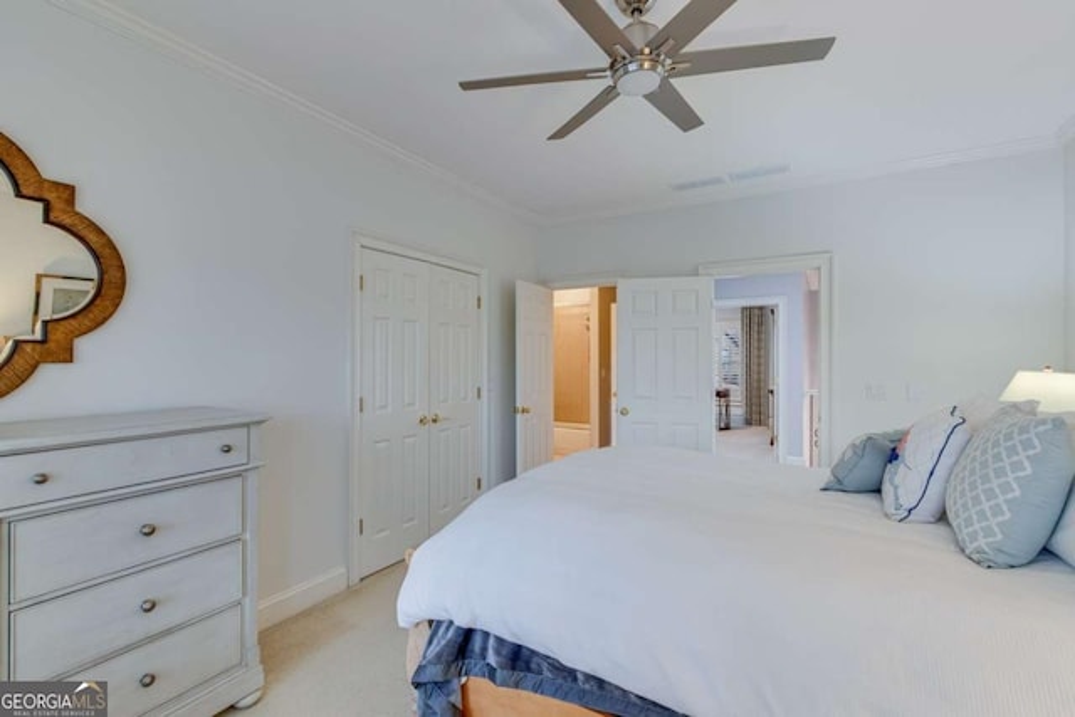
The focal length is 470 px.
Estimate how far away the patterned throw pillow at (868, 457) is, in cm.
184.0
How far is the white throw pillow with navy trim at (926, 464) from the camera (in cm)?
151.4
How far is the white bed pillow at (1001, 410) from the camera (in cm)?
164.9
